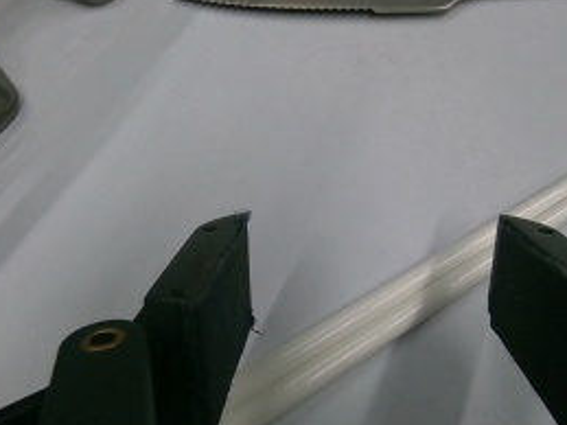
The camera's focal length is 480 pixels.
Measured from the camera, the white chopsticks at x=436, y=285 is 12.0cm away.
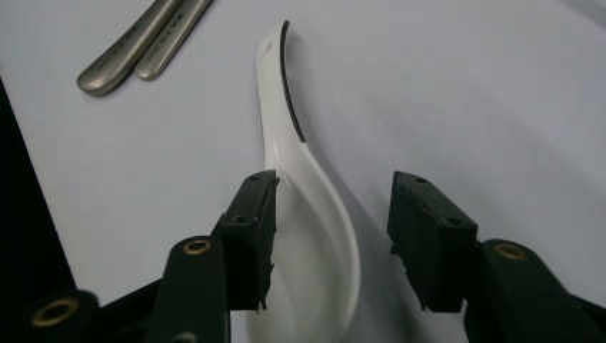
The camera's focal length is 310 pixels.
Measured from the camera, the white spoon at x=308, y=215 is 9.6cm away.
